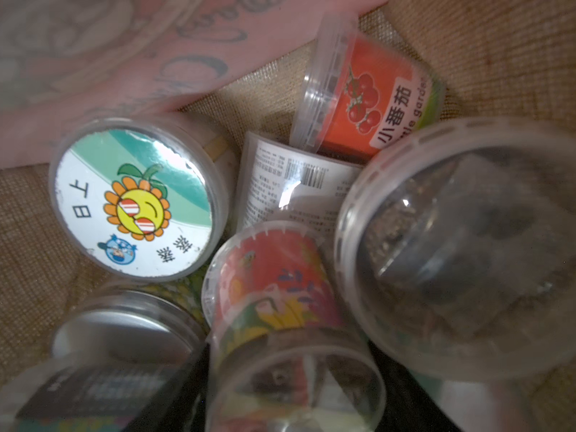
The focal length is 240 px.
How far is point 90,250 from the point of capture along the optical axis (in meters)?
0.122

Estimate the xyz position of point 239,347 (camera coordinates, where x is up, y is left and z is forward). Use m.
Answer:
(-0.035, 0.014, 0.068)

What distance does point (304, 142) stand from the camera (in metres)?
0.112

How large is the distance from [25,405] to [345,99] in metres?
0.178

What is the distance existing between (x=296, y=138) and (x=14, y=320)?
0.564ft

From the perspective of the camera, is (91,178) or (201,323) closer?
(91,178)

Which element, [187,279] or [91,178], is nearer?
[91,178]

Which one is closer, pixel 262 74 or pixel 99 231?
pixel 99 231

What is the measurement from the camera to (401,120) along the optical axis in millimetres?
106

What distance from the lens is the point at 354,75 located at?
0.100 meters

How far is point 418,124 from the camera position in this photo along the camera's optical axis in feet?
0.357

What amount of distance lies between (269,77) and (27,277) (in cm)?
17.2

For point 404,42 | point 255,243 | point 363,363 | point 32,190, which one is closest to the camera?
point 363,363

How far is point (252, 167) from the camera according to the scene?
118 mm

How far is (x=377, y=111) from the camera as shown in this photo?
0.104 meters

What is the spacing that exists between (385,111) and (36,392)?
189mm

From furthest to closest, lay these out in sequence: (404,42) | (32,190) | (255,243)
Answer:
(32,190)
(404,42)
(255,243)

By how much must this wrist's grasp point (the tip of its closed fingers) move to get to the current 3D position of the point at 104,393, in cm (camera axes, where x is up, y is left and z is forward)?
(-2.4, 8.3, 1.3)

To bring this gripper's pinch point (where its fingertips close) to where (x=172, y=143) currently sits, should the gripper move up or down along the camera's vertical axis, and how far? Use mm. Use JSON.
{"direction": "up", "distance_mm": 78}

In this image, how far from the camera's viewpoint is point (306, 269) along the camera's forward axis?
9.0cm

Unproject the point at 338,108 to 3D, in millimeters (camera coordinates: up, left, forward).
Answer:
(43, -21, 102)

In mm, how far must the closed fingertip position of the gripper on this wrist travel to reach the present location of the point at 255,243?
42

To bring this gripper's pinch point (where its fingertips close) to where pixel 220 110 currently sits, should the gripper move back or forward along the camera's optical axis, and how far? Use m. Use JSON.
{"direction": "forward", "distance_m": 0.052}

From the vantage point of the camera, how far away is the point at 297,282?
8.4cm

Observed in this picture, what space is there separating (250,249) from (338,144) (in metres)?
0.059

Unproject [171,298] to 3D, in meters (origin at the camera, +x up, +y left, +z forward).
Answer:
(-0.043, 0.064, 0.134)

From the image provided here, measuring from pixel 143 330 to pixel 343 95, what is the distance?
14.6 centimetres
